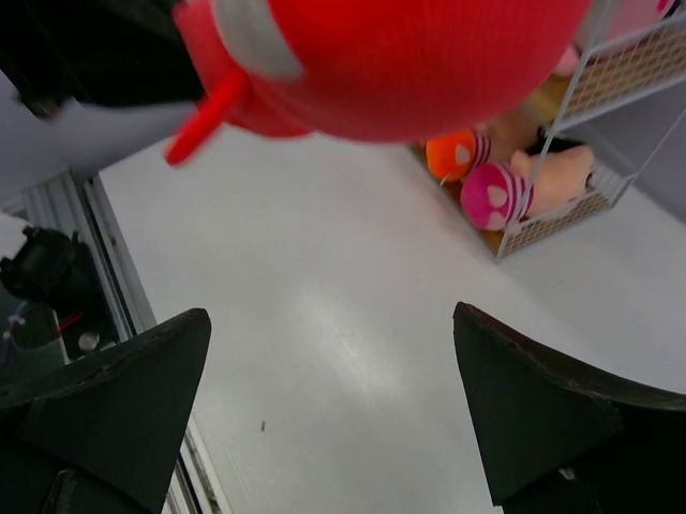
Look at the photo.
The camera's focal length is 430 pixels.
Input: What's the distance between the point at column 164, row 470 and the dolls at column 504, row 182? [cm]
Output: About 49.3 centimetres, straight-line.
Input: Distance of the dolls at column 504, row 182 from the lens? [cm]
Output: Maybe 51.4 centimetres.
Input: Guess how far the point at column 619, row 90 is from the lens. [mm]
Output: Looks like 377 millimetres.
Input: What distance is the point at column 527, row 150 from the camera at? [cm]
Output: Estimated at 55.4 centimetres.
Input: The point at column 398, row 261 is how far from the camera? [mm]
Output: 606 millimetres from the camera.
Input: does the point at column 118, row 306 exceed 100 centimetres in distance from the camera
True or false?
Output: False.
